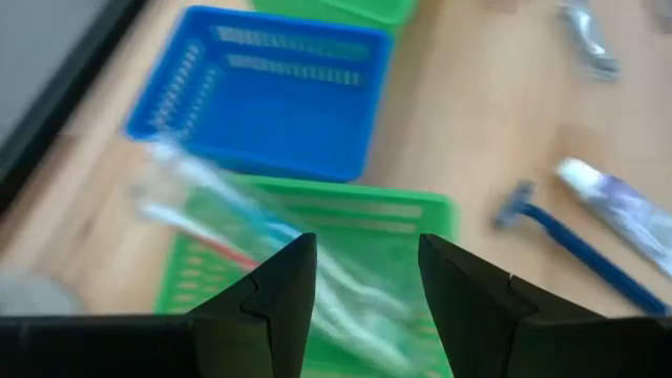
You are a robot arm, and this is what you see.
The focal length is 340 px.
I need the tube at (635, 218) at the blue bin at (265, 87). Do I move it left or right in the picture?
left
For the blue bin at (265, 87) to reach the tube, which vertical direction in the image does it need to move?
down
